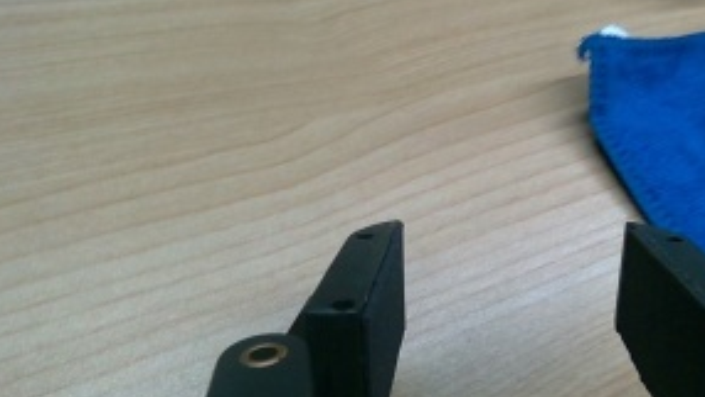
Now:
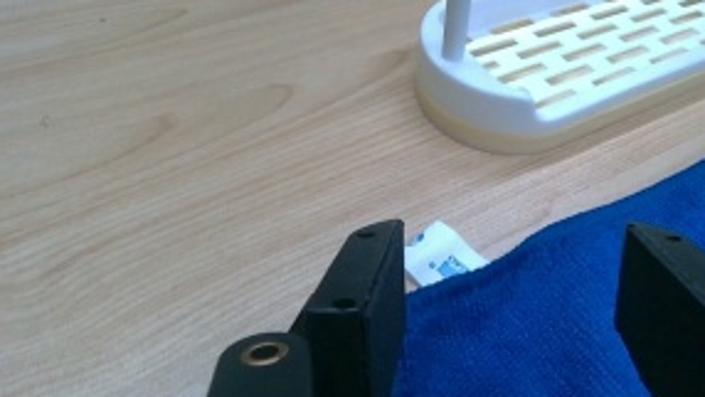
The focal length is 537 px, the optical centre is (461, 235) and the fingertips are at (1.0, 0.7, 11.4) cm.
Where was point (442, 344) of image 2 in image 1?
[625, 88]
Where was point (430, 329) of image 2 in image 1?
[617, 72]
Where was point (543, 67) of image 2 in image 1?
out of view
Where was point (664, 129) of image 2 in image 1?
out of view
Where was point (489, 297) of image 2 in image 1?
[659, 65]
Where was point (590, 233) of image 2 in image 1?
out of view
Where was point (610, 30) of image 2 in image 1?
out of view
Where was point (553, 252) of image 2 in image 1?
out of view
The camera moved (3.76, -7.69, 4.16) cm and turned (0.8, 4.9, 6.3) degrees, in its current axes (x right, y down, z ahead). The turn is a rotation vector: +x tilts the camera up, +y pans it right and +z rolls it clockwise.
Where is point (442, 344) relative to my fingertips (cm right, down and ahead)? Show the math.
In image 1: (625, 88)
Lens distortion: small
With the camera's turn undone = (625, 88) rotated by (-0.8, -4.9, -6.3) degrees = (559, 85)
Parallax in y = 85 - 344 = -259 px
Pixels from centre = 85 - 235 = -150 px
Depth = (focal length * move down - pixels from centre * move ahead) / parallax = (537 * (-7.69) - (-150) * 4.16) / (-259) = (-4129.53 - (-624)) / (-259) = -3505.53 / (-259) = 13.5 cm
Right of the camera = (x - centre x) * depth / focal length = (442 - 461) * 13.5 / 537 = -0.5 cm
Down from the camera = (y - centre y) * depth / focal length = (344 - 235) * 13.5 / 537 = 2.7 cm
Offset = (right, down, depth) - fingertips = (-0.5, 2.7, 13.5) - (1.0, 0.7, 11.4) = (-1.5, 2.0, 2.1) cm
Between the fingers? no
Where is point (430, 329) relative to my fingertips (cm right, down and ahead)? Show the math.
In image 1: (617, 72)
Lens distortion: small
With the camera's turn undone = (617, 72) rotated by (-0.8, -4.9, -6.3) degrees = (550, 70)
Parallax in y = 70 - 329 = -259 px
Pixels from centre = 70 - 235 = -165 px
Depth = (focal length * move down - pixels from centre * move ahead) / parallax = (537 * (-7.69) - (-165) * 4.16) / (-259) = (-4129.53 - (-686.4)) / (-259) = -3443.13 / (-259) = 13.3 cm
Right of the camera = (x - centre x) * depth / focal length = (430 - 461) * 13.3 / 537 = -0.8 cm
Down from the camera = (y - centre y) * depth / focal length = (329 - 235) * 13.3 / 537 = 2.3 cm
Offset = (right, down, depth) - fingertips = (-0.8, 2.3, 13.3) - (1.0, 0.7, 11.4) = (-1.8, 1.6, 1.9) cm
Between the fingers? no
